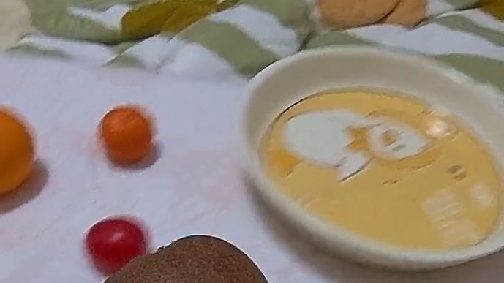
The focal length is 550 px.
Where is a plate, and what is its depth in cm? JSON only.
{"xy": [494, 119], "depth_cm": 34.3}
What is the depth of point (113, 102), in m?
0.405
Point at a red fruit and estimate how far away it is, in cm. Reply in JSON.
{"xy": [115, 241], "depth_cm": 28.3}
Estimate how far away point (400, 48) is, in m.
0.824
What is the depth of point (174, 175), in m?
0.347
